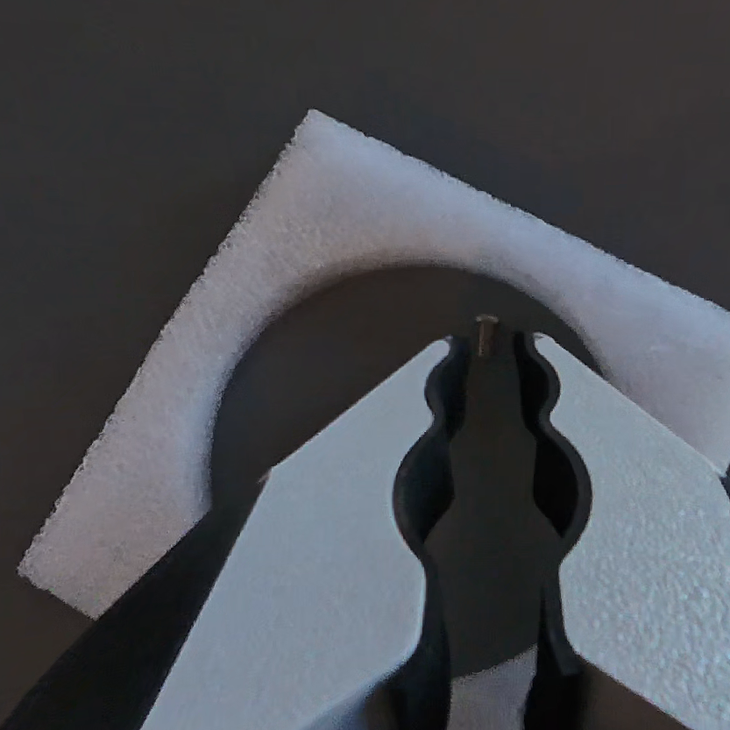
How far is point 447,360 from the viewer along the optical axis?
123 millimetres

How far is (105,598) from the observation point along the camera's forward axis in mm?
154

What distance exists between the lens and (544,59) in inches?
6.87

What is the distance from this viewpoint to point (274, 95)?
0.616 feet

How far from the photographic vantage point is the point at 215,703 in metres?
0.070

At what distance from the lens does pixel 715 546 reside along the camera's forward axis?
0.252 ft

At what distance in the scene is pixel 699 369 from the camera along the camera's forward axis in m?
0.137

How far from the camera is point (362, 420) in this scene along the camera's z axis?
4.30 inches

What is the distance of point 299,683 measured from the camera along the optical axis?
70 mm
